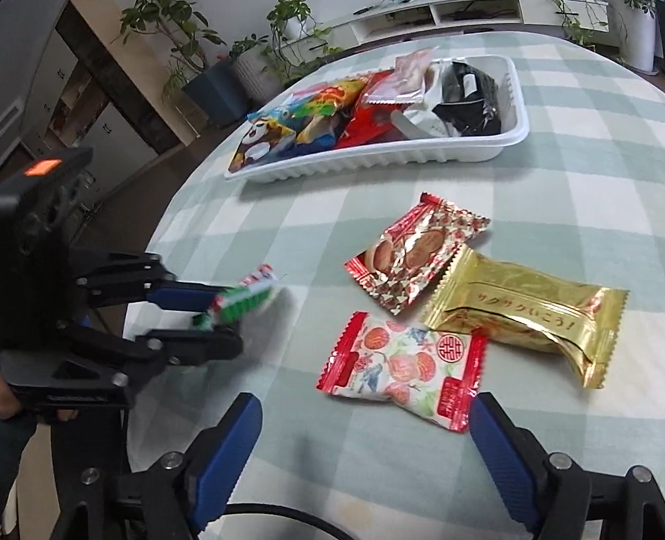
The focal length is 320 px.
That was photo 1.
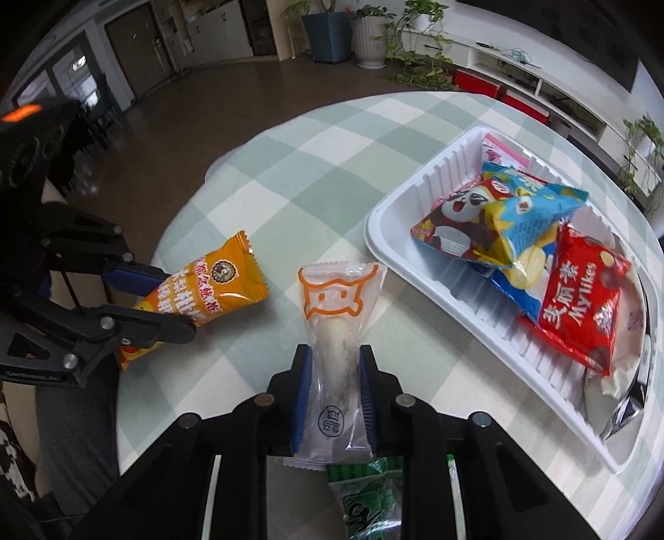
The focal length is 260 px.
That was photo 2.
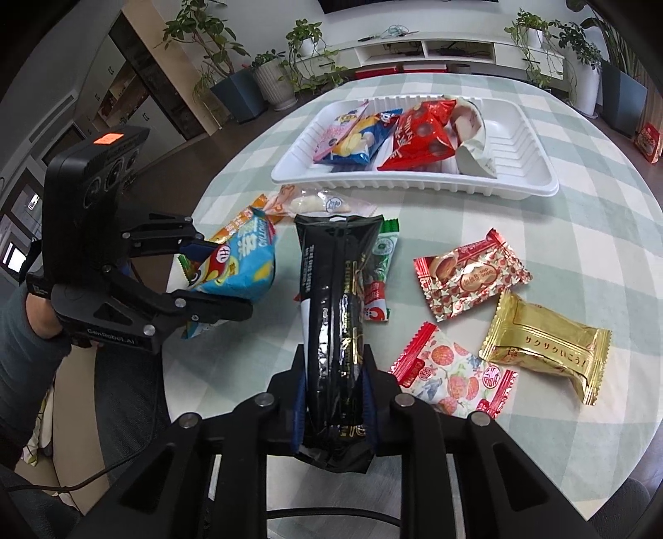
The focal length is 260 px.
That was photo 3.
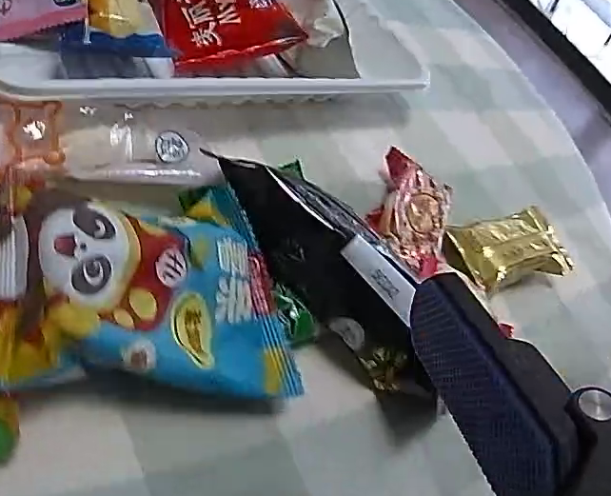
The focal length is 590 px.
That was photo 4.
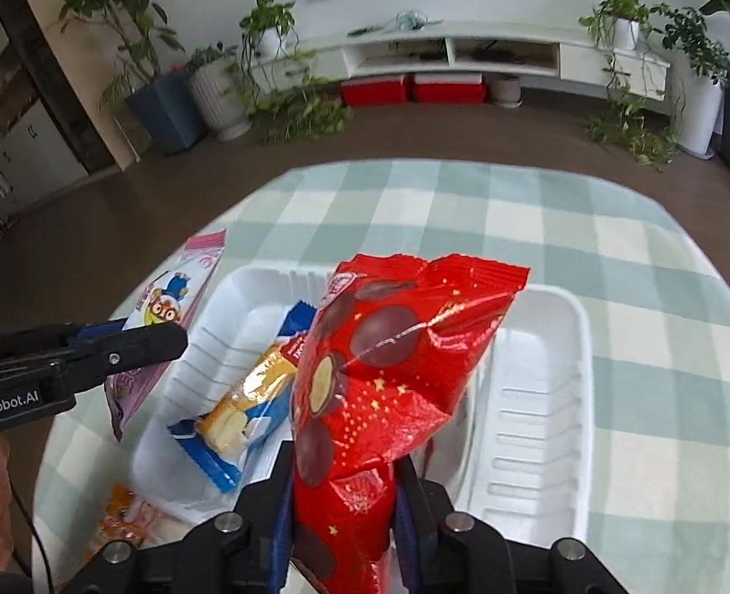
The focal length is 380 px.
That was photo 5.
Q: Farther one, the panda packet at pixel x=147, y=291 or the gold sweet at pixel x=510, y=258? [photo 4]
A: the gold sweet
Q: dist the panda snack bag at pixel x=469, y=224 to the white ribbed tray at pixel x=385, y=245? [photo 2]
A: 4.4 cm
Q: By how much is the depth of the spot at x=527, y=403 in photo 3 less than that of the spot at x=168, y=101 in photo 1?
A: 216.9 cm
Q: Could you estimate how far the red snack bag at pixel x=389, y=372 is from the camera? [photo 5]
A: 8.5 cm
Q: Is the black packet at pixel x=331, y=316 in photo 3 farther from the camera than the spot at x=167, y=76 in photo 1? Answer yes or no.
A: no
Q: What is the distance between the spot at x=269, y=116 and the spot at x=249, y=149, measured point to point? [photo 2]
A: 132.1 cm
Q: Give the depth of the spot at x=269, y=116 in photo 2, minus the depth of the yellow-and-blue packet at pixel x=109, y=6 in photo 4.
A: 92.8 cm
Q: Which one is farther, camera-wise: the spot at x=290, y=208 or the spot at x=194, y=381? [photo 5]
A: the spot at x=290, y=208
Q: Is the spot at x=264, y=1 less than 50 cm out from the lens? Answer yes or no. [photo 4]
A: yes
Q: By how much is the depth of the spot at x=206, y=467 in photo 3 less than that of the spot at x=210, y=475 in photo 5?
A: 13.2 cm
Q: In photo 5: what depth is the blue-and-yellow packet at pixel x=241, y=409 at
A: 20.1 cm
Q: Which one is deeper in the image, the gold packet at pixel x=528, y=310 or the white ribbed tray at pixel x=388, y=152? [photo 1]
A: the white ribbed tray
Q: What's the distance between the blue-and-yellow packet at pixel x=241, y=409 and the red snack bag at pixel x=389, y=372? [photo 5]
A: 14.6 cm
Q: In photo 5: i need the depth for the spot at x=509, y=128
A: 156.9 cm
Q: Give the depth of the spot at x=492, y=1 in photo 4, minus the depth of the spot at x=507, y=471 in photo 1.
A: 253.0 cm
